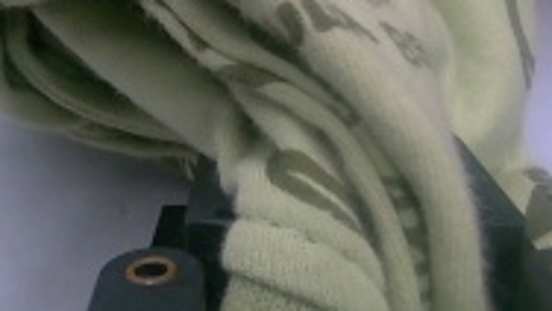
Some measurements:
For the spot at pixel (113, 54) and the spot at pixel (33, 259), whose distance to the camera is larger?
The spot at pixel (33, 259)
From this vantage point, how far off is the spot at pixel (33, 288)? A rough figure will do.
5 inches
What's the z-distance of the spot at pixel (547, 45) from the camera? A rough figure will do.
7 inches
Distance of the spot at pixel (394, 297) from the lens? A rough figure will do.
3 inches
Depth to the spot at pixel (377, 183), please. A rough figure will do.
3 inches
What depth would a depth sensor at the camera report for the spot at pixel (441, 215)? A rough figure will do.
3 inches
